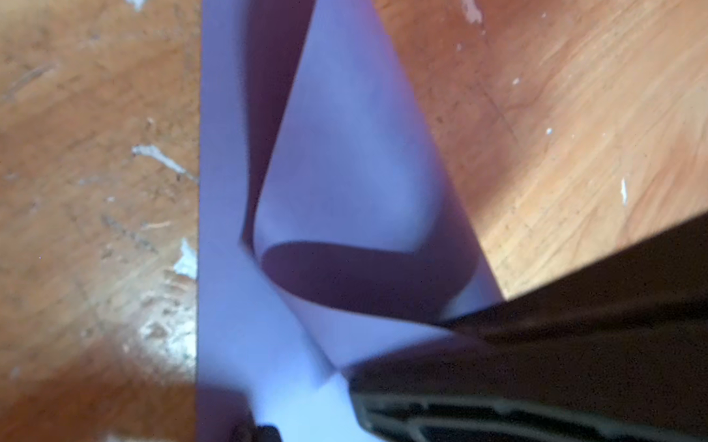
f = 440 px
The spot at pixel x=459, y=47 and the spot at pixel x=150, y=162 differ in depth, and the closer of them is the spot at pixel x=150, y=162.
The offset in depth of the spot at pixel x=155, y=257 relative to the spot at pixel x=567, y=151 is -110 millimetres.
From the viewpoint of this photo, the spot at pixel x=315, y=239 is 96 millimetres away.
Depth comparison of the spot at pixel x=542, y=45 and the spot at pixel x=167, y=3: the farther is the spot at pixel x=542, y=45.
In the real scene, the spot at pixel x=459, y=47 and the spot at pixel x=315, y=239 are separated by 72 millimetres, point to point.
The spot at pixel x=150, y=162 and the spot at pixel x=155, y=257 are 17 millimetres apart.
